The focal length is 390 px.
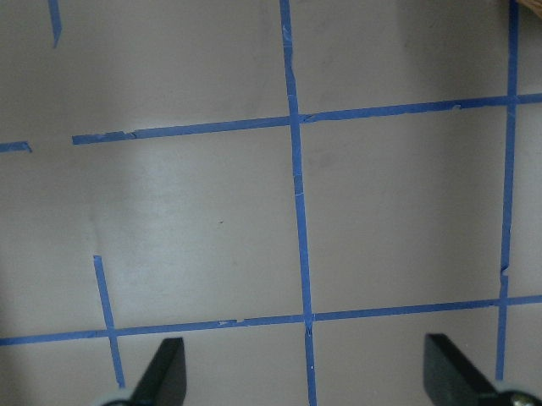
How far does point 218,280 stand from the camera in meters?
0.473

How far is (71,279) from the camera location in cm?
47.5

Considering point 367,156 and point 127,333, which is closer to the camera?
point 367,156

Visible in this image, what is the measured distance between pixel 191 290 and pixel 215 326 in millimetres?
54

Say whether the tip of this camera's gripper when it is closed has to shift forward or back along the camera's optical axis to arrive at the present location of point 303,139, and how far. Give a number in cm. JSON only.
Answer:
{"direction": "forward", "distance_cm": 27.5}

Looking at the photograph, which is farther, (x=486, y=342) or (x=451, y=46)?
(x=486, y=342)

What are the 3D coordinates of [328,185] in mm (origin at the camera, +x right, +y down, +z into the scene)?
(63, -20, 446)

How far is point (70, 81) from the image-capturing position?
426 millimetres

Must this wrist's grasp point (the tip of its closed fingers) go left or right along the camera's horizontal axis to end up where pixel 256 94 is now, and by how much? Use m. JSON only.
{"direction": "left", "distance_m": 0.030}

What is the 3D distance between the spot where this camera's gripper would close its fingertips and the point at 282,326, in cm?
33.8

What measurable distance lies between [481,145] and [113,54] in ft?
1.351

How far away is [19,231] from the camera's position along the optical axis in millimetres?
463

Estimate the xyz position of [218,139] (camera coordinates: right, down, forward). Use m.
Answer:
(-0.061, -0.070, 0.437)

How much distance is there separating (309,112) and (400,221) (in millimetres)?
162

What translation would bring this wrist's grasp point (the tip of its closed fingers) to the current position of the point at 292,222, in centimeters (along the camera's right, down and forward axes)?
(1.1, -3.5, 29.6)

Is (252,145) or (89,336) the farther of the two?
(89,336)

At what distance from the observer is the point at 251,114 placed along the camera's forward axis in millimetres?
430

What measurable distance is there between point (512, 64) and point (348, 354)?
1.248ft

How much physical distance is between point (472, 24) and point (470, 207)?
197 mm

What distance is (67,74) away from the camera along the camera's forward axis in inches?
16.71

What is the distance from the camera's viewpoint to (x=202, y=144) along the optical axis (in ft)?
1.436

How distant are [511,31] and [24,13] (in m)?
0.511

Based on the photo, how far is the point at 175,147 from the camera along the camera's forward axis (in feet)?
1.441

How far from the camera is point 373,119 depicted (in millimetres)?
429

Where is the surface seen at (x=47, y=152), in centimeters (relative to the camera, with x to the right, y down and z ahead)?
(-25.4, -5.7, 44.3)
